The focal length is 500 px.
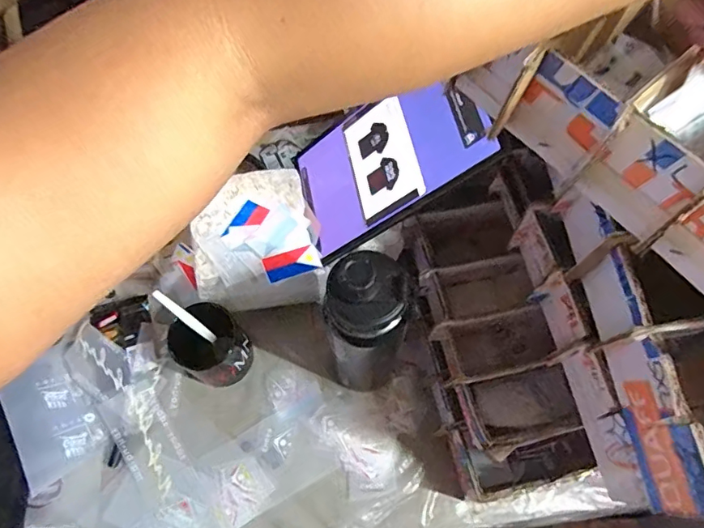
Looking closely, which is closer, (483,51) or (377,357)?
(483,51)

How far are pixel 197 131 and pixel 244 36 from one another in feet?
0.126

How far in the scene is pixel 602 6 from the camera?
0.743 ft

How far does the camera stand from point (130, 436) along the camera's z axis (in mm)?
612

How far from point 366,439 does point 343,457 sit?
1.44 inches

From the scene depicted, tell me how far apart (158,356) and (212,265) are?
180 millimetres

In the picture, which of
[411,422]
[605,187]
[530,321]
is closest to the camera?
[605,187]

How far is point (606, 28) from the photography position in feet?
1.259

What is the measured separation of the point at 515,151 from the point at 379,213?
0.148 metres

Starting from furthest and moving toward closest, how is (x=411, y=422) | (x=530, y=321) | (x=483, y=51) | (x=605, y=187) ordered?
(x=411, y=422), (x=530, y=321), (x=605, y=187), (x=483, y=51)

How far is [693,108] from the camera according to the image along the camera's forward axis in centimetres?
33.2

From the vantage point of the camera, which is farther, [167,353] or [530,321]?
[167,353]

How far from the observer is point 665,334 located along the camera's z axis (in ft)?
1.146

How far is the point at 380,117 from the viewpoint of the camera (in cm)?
58.0

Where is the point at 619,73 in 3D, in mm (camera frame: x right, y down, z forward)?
(199, -142, 392)

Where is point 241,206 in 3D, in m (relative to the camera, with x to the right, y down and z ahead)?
(-0.135, -0.070, 0.607)

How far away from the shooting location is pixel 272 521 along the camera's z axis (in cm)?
57.9

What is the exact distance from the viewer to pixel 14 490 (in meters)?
0.558

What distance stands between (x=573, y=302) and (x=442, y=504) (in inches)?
11.92

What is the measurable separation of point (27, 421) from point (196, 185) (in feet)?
1.861

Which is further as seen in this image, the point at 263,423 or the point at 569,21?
the point at 263,423

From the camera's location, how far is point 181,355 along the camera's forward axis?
0.619 metres

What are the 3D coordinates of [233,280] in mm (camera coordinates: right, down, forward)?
(-136, 20, 569)
